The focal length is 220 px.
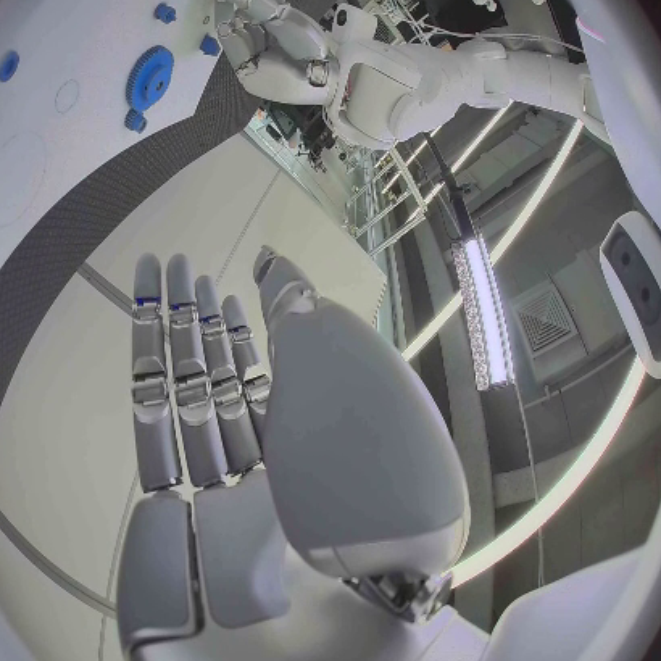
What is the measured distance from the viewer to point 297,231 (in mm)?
1308

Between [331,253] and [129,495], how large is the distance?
160.6cm

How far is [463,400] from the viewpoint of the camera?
6.821ft

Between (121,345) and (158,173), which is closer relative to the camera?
(158,173)

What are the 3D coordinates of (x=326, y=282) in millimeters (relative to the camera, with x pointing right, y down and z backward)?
(-24, -244, -1388)

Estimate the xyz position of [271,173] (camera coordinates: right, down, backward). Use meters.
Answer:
(-0.362, -0.818, -1.237)

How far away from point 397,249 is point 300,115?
232.4cm

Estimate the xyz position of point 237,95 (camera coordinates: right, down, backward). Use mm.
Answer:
(-198, -435, -359)

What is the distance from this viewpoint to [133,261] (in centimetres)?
67.3

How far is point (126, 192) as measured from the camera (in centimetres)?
21.3

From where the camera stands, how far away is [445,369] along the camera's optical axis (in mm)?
2327

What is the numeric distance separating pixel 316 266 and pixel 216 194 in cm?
70.1

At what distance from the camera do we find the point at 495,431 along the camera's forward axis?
5.621 feet

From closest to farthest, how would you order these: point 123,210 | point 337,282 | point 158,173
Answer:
point 123,210 → point 158,173 → point 337,282

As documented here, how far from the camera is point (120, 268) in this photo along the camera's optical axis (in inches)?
24.10

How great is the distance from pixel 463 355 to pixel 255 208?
2.32 m

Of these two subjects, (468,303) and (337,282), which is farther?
(337,282)

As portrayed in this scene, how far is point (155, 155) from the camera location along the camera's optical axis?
23.4cm

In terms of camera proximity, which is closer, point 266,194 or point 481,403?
point 266,194

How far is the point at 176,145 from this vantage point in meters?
0.28

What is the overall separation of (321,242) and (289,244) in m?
0.21

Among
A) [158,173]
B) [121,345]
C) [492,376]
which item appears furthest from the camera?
[121,345]
